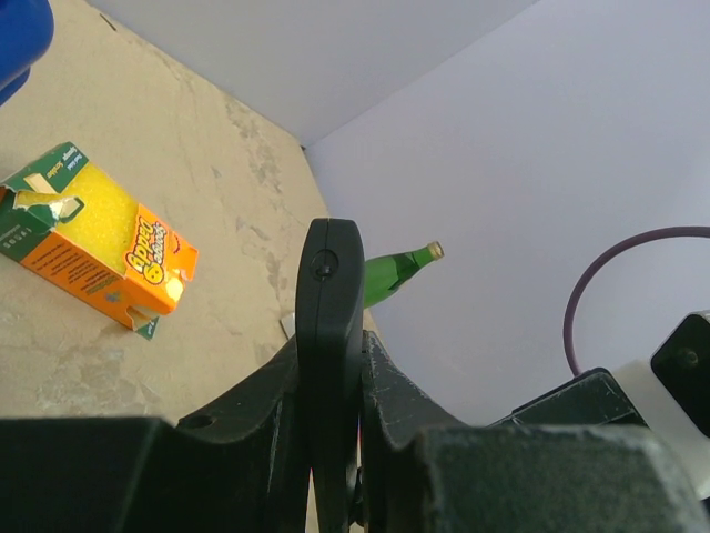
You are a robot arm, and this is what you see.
What is the distance between the camera and the orange box at [95, 250], in mm? Answer: Approximately 274 millimetres.
Is point [424, 321] or point [47, 345] the nearer one? Answer: Point [47, 345].
Of the two, point [32, 51] and point [287, 190], which is closest to the camera? Answer: Point [32, 51].
Quick one: how much further out is point [416, 67] than point [639, 261], in mm? Answer: Approximately 127 millimetres.
What's the z-distance of point [507, 395] from the camera, in mm? Answer: Approximately 758 millimetres.
What's the length of the vector from point [287, 190] to the orange box at [95, 250], in mm? Answer: Approximately 467 millimetres.
